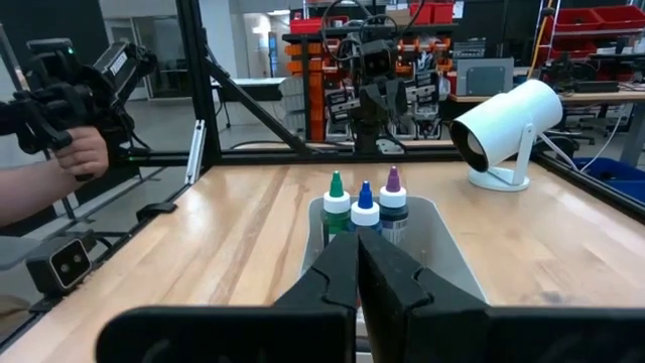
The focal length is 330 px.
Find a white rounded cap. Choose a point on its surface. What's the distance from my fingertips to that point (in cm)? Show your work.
Where the fingertips would meet: at (356, 238), depth: about 10.9 cm
White rounded cap: at (393, 200), depth: about 33.6 cm
Forward = object depth - fingertip depth = 33.6 - 10.9 = 22.7 cm
Right of the fingertips: about 6.1 cm
Down from the fingertips: about -0.1 cm
Straight-line distance = sqrt(forward^2 + right^2 + down^2) = sqrt(22.7^2 + 6.1^2 + (-0.1)^2) = 23.5 cm
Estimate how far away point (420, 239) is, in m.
0.367
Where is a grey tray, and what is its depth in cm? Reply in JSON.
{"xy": [428, 243], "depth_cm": 35.5}
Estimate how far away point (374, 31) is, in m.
0.561
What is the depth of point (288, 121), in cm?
272.5
